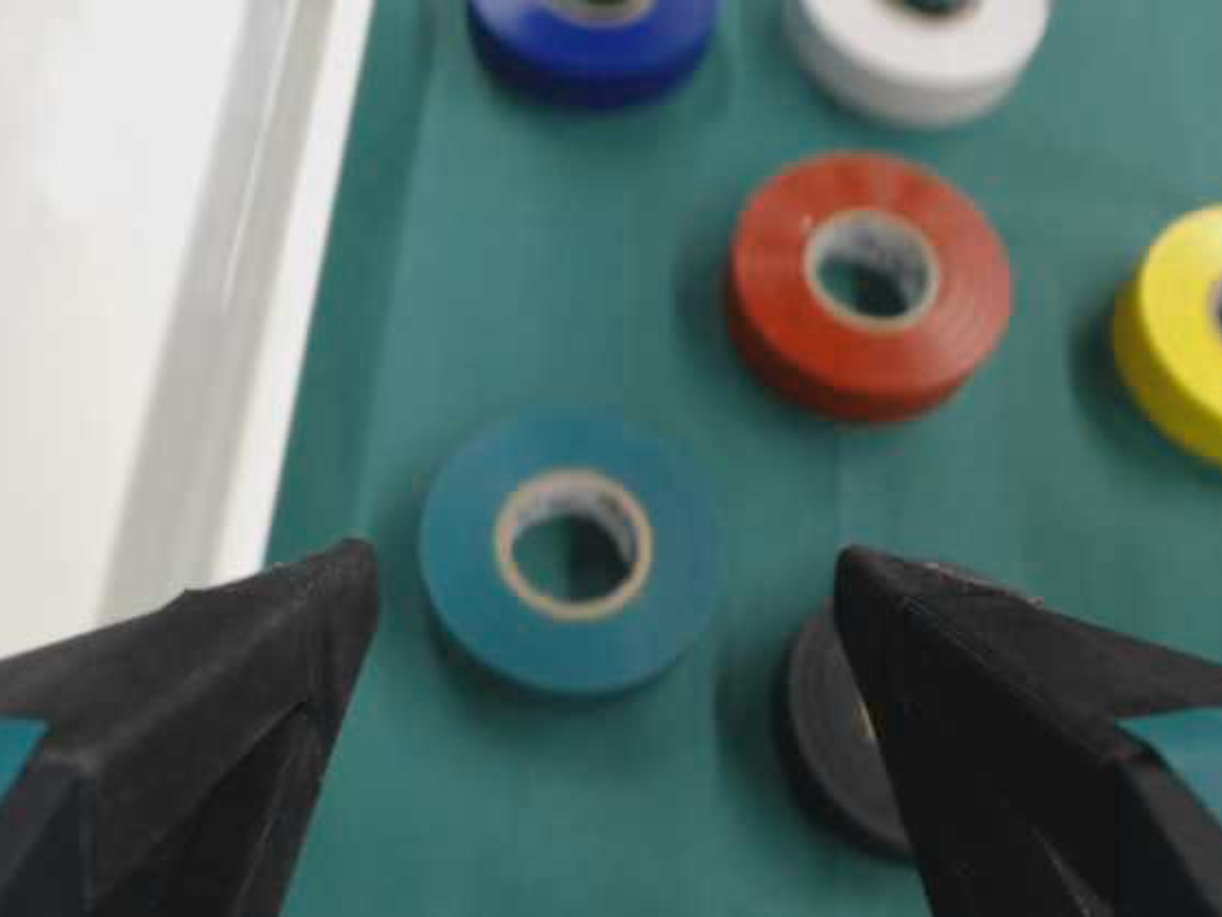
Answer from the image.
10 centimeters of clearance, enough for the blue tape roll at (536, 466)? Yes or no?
yes
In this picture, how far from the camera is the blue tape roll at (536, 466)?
33.4 centimeters
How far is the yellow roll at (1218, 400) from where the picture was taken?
36.3 centimeters
